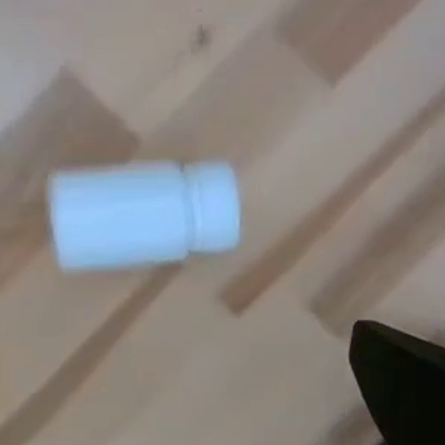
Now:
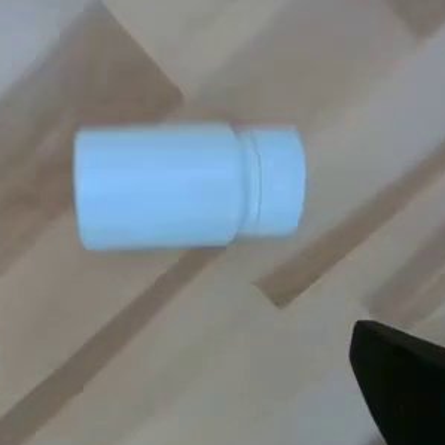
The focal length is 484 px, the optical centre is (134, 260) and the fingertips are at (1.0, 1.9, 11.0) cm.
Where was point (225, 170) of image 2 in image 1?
[174, 200]
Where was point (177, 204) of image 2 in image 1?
[137, 229]
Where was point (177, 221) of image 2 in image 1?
[138, 242]
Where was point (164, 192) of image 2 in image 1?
[126, 220]
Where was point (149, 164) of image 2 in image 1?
[113, 198]
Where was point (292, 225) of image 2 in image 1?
[233, 242]
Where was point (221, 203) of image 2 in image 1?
[172, 226]
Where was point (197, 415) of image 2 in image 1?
[176, 413]
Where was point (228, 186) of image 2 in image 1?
[177, 213]
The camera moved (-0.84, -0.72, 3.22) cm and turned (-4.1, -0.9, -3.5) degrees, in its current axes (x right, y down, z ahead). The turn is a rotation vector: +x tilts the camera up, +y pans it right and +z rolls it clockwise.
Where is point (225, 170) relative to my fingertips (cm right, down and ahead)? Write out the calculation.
Same point in image 1: (174, 200)
Lens distortion: small
Corrected for the turn = (174, 200) rotated by (4.1, 0.9, 3.5) degrees = (187, 167)
Disparity in x = 187 - 225 = -38 px
Pixels from centre = 187 - 134 = 53 px
Depth = (focal length * move right - pixels from centre * move ahead) / disparity = (484 * (-0.84) - 53 * 3.22) / (-38) = (-406.56 - 170.66) / (-38) = -577.22 / (-38) = 15.2 cm
Right of the camera = (x - centre x) * depth / focal length = (225 - 134) * 15.2 / 484 = 2.9 cm
Down from the camera = (y - centre y) * depth / focal length = (170 - 260) * 15.2 / 484 = -2.8 cm
Offset = (right, down, depth) - fingertips = (2.9, -2.8, 15.2) - (1.0, 1.9, 11.0) = (1.9, -4.7, 4.2) cm
Is that point where the fingertips would close? no
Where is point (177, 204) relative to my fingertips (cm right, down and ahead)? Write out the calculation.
Same point in image 1: (137, 229)
Lens distortion: small
Corrected for the turn = (137, 229) rotated by (4.1, 0.9, 3.5) degrees = (148, 194)
Disparity in x = 148 - 177 = -29 px
Pixels from centre = 148 - 134 = 14 px
Depth = (focal length * move right - pixels from centre * move ahead) / disparity = (484 * (-0.84) - 14 * 3.22) / (-29) = (-406.56 - 45.08) / (-29) = -451.64 / (-29) = 15.6 cm
Right of the camera = (x - centre x) * depth / focal length = (177 - 134) * 15.6 / 484 = 1.4 cm
Down from the camera = (y - centre y) * depth / focal length = (204 - 260) * 15.6 / 484 = -1.8 cm
Offset = (right, down, depth) - fingertips = (1.4, -1.8, 15.6) - (1.0, 1.9, 11.0) = (0.4, -3.7, 4.6) cm
Is that point where the fingertips would close? no
